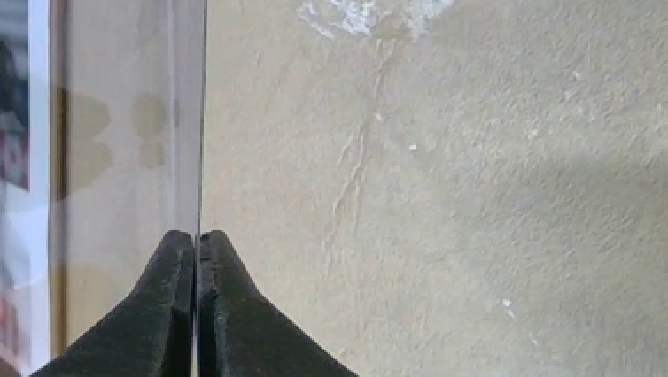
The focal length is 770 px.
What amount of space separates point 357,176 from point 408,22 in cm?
4.1

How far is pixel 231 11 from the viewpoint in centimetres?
22.2

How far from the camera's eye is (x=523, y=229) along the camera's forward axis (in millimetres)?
173

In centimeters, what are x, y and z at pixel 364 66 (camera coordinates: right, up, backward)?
(0.7, 3.0, -19.4)

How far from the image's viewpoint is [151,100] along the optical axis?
9.85 inches

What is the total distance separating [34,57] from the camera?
0.954 ft

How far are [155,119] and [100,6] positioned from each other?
0.050 metres

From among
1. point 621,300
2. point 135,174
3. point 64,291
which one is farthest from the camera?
point 64,291

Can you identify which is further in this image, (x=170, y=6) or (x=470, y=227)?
(x=170, y=6)

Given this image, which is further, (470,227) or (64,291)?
(64,291)

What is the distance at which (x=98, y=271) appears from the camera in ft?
0.939

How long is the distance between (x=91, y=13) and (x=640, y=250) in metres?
0.196

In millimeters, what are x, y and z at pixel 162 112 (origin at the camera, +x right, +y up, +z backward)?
(-57, 25, -248)

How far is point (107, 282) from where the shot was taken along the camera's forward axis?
0.925ft

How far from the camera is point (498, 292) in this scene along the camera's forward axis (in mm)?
179

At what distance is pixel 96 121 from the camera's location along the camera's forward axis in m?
0.274

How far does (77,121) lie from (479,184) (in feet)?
0.550

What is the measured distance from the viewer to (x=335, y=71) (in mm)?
200

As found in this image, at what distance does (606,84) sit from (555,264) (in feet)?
0.126

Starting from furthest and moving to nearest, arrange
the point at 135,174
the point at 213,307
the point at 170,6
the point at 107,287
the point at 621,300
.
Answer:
1. the point at 107,287
2. the point at 135,174
3. the point at 170,6
4. the point at 621,300
5. the point at 213,307

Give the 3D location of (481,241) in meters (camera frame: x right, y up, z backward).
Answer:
(0.032, -0.012, -0.180)

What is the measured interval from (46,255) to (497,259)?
19.8 cm

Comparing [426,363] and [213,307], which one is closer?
[213,307]
